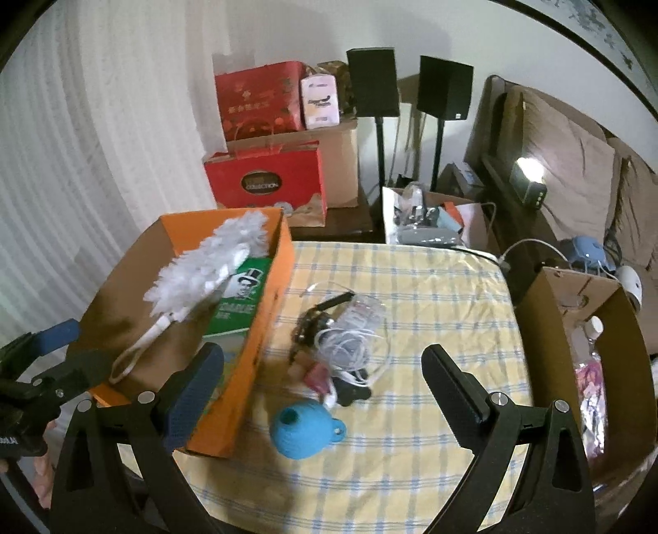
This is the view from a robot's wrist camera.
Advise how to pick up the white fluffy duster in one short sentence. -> Grip it by its handle so the soft fluffy fibres don't get crushed.
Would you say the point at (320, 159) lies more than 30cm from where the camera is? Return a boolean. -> true
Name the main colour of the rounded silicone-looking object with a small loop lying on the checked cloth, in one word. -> Blue
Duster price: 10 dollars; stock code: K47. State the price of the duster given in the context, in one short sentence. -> The duster costs 10 dollars.
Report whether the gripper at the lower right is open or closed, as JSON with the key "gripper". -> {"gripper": "open"}
